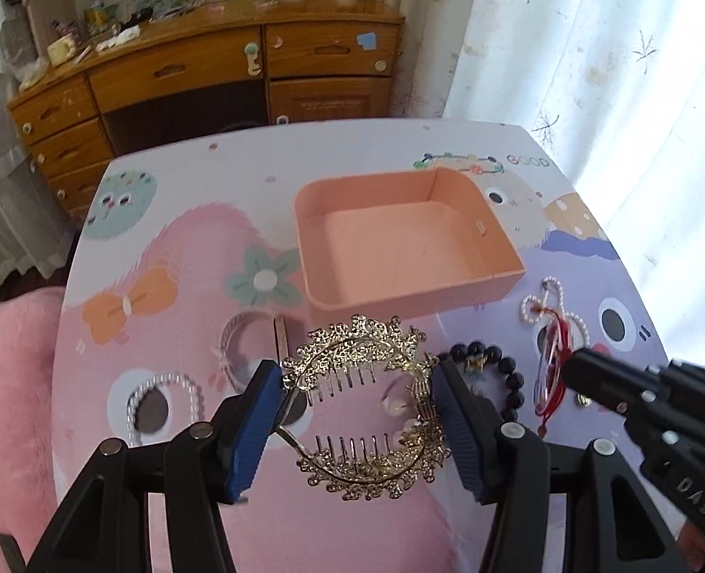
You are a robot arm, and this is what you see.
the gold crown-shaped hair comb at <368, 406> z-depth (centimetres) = 23.4
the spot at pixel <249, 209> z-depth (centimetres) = 32.4
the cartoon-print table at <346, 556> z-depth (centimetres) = 17.4
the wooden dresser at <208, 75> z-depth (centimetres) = 64.5
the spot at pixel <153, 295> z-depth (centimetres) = 26.5
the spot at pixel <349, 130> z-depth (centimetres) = 40.6
